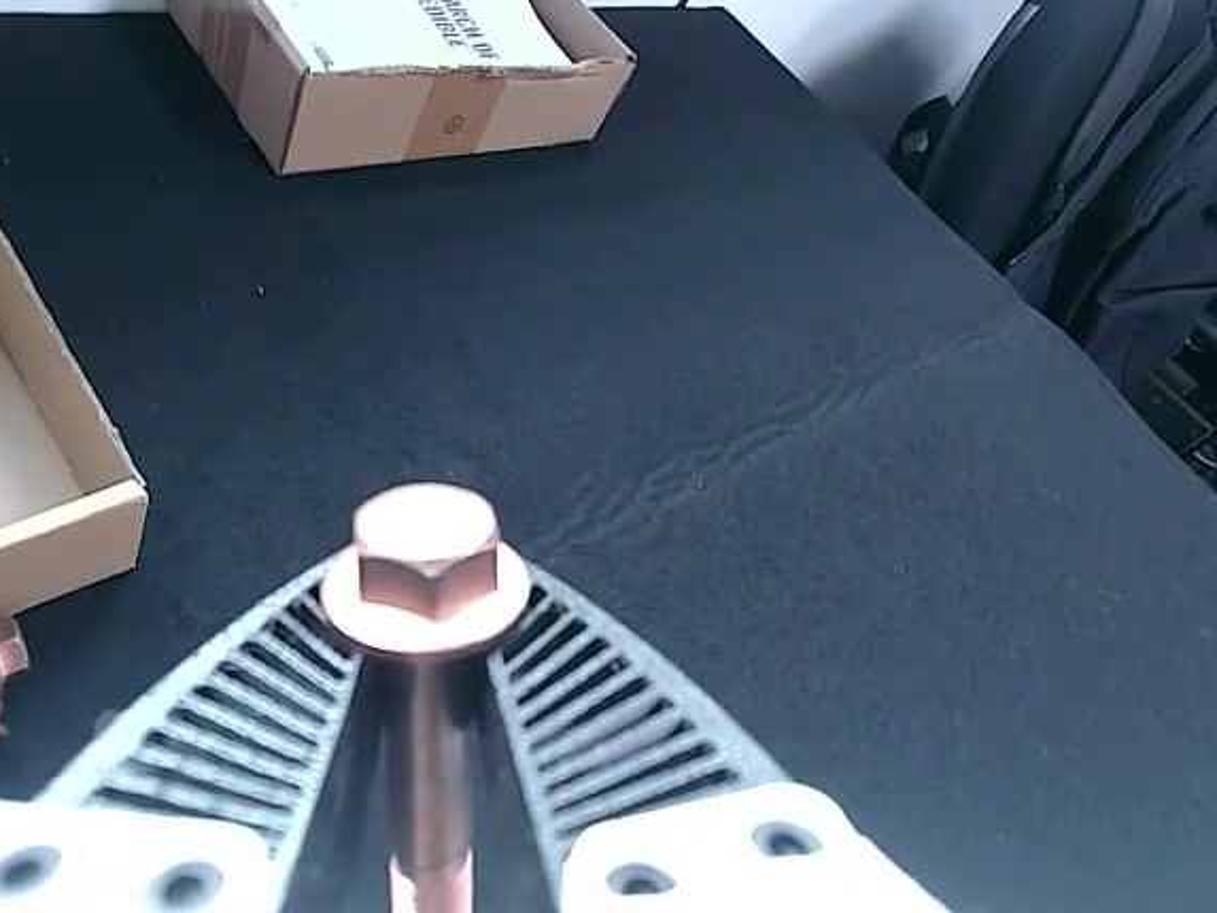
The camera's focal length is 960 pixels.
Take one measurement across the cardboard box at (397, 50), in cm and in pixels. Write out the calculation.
Actual size: about 21.7 cm
Endpoints: (186, 35), (633, 67)
Size in pixels = sqrt((633 - 186)^2 + (67 - 35)^2) = 448 px
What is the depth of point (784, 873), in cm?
7.3
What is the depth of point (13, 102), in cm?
37.0
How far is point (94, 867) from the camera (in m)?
0.07
